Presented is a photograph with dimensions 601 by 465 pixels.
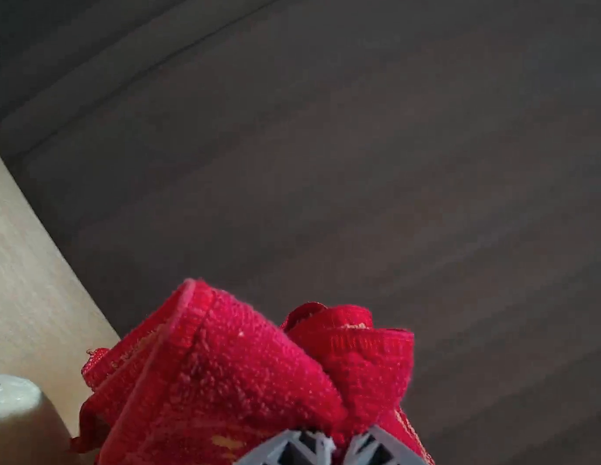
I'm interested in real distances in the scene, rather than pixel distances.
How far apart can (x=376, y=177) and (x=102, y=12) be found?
0.613m

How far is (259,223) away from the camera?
901 mm

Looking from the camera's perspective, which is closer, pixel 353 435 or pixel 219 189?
pixel 353 435

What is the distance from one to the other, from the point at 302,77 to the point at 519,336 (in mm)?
752

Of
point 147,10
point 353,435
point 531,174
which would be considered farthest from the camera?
point 531,174

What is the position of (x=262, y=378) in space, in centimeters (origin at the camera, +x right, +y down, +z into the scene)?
(-1.1, 3.8, 11.0)

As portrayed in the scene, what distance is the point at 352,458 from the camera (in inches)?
3.76

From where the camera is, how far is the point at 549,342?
940 millimetres

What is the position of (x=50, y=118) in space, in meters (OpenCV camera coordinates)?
(-0.492, -0.231, 0.844)

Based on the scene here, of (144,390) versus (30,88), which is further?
(30,88)

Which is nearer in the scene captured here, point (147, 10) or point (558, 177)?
point (147, 10)

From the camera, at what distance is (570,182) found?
0.898 metres

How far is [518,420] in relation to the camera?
96.8cm

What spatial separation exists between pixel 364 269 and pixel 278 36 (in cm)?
48.7

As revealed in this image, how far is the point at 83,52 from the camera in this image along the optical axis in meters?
0.820

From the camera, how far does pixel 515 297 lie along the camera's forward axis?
92.5cm

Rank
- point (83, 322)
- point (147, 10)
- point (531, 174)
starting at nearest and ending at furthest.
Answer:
point (83, 322) → point (147, 10) → point (531, 174)

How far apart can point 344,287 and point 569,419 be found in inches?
28.23

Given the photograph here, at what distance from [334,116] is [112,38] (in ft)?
1.455

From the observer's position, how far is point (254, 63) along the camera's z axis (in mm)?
843

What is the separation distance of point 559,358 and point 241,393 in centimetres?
109.5

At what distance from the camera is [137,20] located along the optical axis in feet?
2.668

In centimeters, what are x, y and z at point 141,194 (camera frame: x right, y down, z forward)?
(-32.2, -8.2, 88.4)
